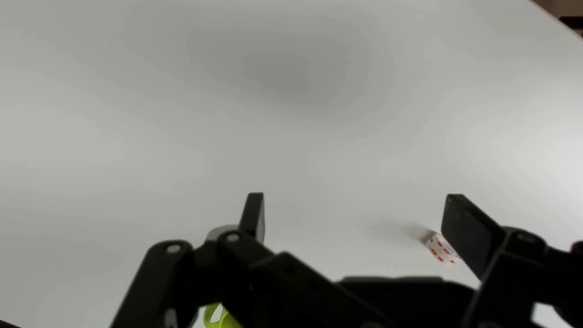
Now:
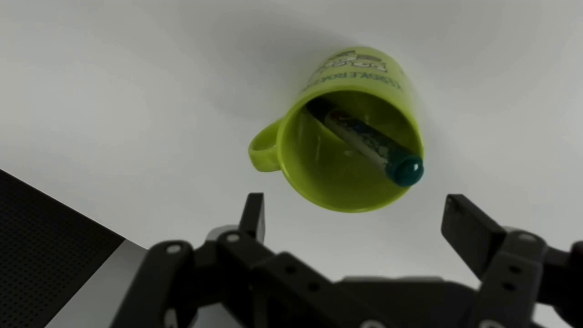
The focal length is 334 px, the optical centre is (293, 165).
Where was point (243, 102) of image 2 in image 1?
hidden
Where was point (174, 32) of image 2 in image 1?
hidden
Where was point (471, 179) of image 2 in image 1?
hidden
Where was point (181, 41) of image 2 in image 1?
hidden
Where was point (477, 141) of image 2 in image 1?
hidden
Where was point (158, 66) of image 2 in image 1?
hidden
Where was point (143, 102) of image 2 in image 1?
hidden
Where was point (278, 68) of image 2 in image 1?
hidden
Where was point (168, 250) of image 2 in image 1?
on the gripper
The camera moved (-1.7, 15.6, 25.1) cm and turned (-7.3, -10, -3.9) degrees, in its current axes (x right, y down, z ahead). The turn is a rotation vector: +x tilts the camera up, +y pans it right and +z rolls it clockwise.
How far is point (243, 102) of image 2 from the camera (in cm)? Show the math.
Same point in image 1: hidden, so can't triangulate
Depth ≈ 29.6 cm
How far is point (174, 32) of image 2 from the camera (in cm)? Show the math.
Same point in image 1: hidden, so can't triangulate
Depth ≈ 27.7 cm
